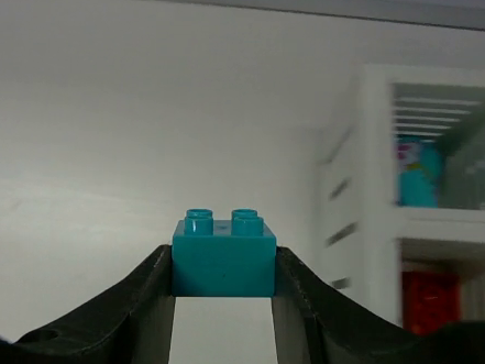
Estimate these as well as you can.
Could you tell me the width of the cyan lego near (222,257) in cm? 3.2
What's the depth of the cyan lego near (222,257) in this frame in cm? 13.4
